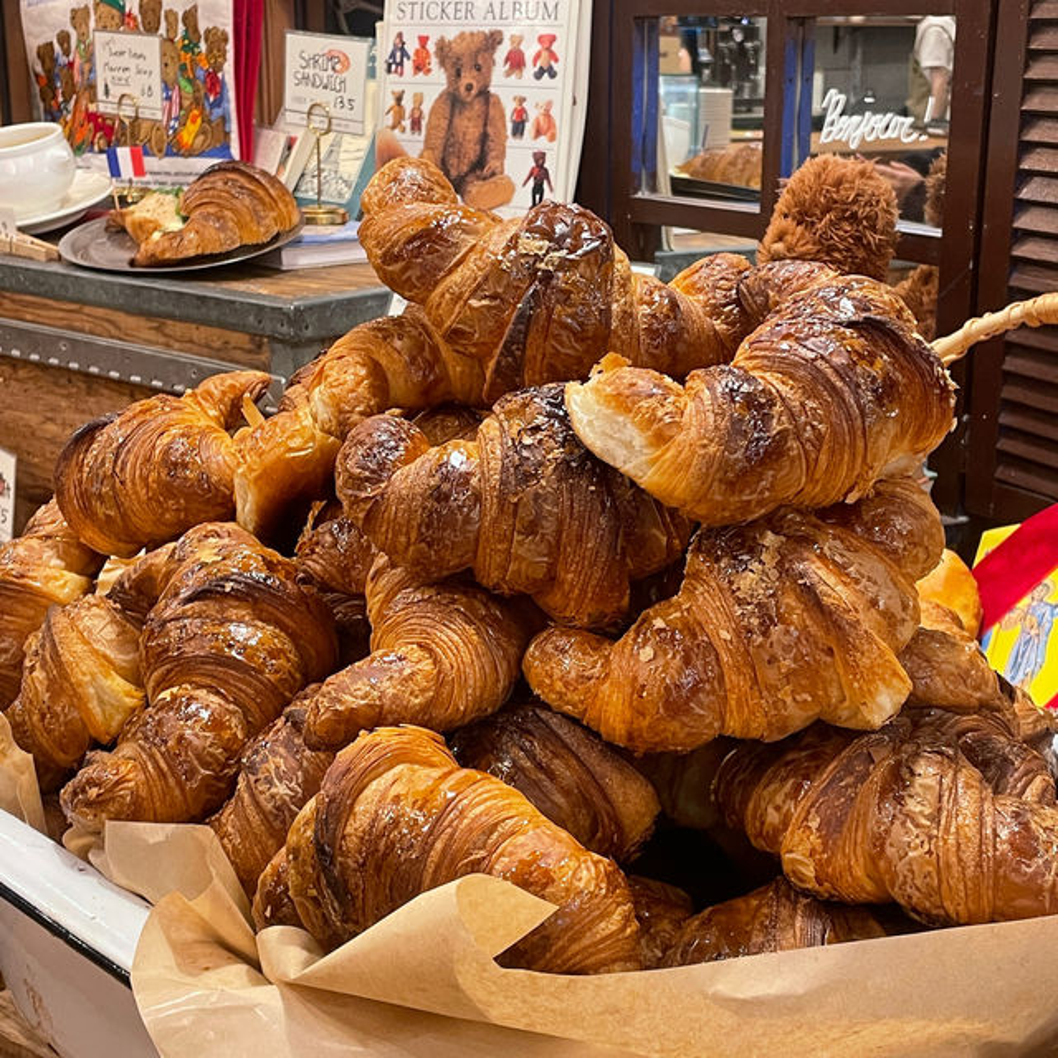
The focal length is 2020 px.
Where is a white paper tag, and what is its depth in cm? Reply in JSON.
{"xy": [326, 80], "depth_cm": 163.6}
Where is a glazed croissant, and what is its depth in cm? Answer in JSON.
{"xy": [761, 630], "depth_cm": 84.0}
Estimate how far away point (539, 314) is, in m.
0.894
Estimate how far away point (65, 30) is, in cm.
197.1
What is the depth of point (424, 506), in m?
0.870
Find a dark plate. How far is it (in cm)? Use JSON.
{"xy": [124, 250], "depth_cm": 150.3}
